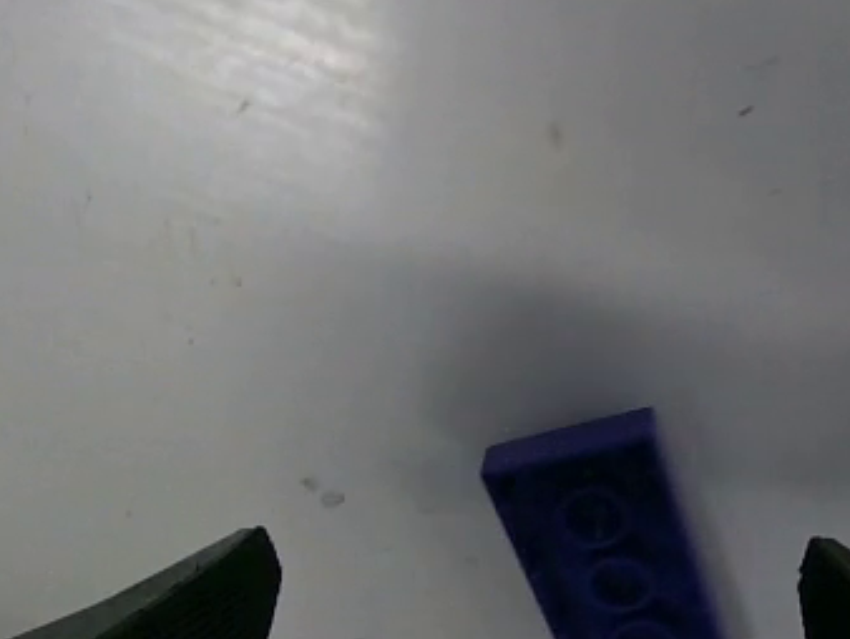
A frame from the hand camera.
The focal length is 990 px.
What is the Euclidean distance from the gripper fingertips to the blue brick?
29 millimetres
